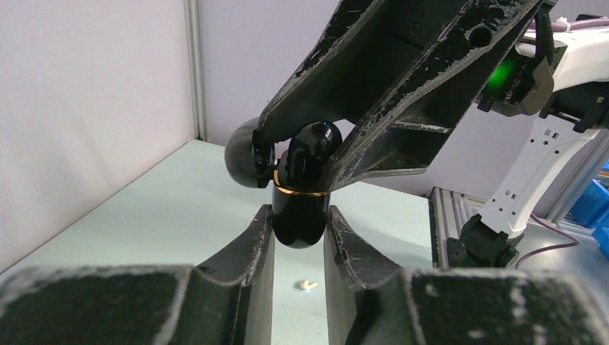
- What distance separates the surface at (164,72) from the camera?
[1] 0.162 metres
[2] 0.353 metres
[3] 0.075 metres
[4] 0.769 metres
- [4]
- How much further from the camera does the surface at (241,111) appear to be than the surface at (254,248)?
[1] 0.827 metres
[2] 1.703 metres
- [1]
- At what distance from the camera does the surface at (105,206) appear?
[1] 0.302 metres
[2] 0.660 metres
[3] 0.138 metres
- [2]
- what is distance of the surface at (94,329) to the camera
[1] 0.015 metres
[2] 0.022 metres
[3] 0.032 metres
- [3]
